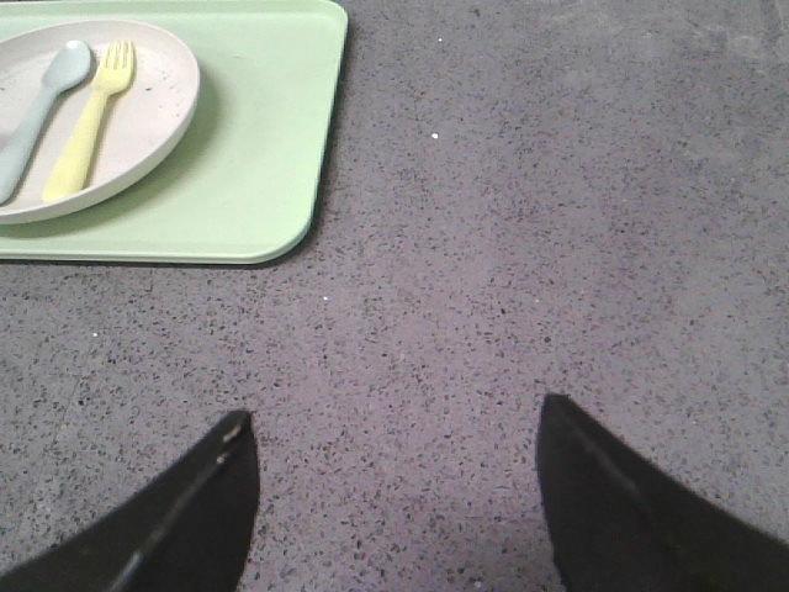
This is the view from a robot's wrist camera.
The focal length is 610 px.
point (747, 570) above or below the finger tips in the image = below
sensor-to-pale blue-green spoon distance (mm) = 447
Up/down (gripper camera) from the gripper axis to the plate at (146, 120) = up
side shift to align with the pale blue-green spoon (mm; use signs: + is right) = -240
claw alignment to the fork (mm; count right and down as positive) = (-207, -54)
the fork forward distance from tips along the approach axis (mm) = 370
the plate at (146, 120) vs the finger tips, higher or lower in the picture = higher
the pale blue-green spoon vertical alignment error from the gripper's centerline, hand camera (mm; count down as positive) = -61
